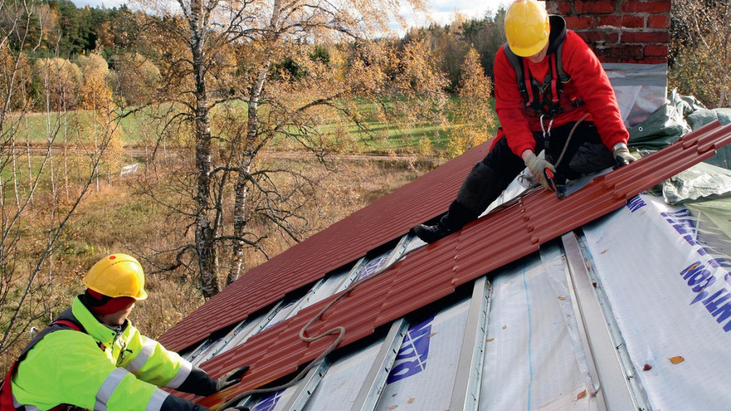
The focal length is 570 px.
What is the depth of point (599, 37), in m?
5.06
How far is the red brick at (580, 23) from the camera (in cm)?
509.8
